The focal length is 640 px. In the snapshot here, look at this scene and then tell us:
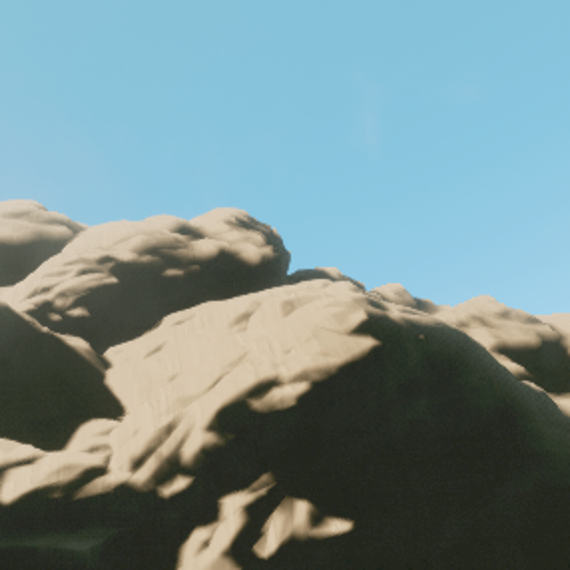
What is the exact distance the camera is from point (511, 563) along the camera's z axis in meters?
45.3

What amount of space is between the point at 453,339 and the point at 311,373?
52.8 ft

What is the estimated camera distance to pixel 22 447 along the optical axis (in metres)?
45.4

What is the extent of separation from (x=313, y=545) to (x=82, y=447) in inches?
679

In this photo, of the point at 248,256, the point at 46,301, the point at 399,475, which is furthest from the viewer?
the point at 248,256

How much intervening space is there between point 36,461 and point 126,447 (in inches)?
215

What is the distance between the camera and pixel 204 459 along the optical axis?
43.2 meters

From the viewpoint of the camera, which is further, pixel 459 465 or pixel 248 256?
pixel 248 256

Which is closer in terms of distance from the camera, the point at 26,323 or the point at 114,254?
the point at 26,323

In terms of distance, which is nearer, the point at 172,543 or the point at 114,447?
the point at 172,543

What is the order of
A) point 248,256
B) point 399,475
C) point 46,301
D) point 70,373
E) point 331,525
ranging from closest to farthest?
point 331,525 < point 399,475 < point 70,373 < point 46,301 < point 248,256

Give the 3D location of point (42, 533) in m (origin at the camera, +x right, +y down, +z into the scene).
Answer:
(-14.01, 14.39, 40.63)

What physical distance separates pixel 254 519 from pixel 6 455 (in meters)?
16.3

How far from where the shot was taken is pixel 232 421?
144 feet

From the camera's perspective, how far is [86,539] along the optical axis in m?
42.4

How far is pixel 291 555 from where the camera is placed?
3981 centimetres

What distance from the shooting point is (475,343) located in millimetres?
56291

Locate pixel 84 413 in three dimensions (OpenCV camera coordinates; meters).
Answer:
(-14.91, 9.49, 51.20)

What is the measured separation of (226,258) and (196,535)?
126ft

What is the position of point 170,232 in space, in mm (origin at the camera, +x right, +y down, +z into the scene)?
(-13496, -6716, 78525)

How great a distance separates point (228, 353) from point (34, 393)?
15.6 metres

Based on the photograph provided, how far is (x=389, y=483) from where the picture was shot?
43885 mm

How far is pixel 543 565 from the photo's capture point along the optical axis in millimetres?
46247
